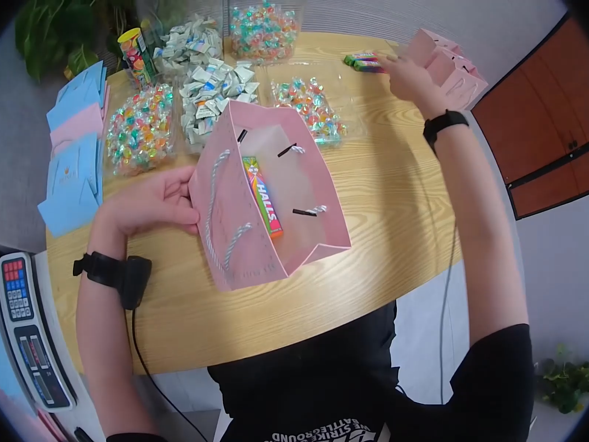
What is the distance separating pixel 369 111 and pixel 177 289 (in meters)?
0.434

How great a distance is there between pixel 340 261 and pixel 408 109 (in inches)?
13.96

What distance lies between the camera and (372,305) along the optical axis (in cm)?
29.9

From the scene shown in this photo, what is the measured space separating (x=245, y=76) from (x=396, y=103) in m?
0.312

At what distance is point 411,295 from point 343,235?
0.397 metres

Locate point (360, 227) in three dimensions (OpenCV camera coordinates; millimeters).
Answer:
(96, 10, 320)

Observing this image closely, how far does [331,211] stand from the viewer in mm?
191

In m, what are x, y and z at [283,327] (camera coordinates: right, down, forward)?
(-0.014, 0.137, 0.271)

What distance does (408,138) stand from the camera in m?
0.375

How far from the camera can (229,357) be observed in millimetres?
253

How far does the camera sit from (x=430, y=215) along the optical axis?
1.135 feet

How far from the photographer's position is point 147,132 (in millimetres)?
243

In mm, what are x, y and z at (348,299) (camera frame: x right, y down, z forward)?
(75, 108, 295)

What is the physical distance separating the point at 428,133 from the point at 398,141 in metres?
0.101

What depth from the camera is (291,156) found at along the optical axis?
0.713 ft

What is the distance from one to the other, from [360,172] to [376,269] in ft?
0.485

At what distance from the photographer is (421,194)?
0.354 metres

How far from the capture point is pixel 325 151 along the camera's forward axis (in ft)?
1.113
